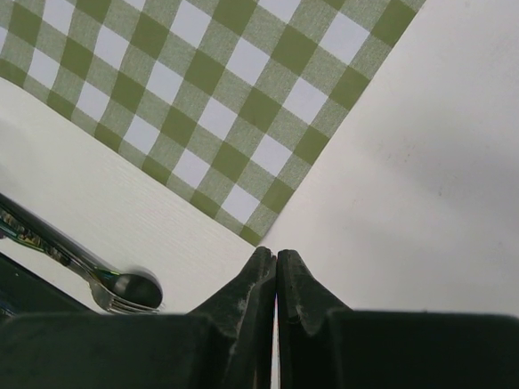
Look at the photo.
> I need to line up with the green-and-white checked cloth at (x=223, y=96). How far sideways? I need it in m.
0.042 meters left
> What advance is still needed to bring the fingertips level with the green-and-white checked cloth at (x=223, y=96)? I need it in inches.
6.1 inches
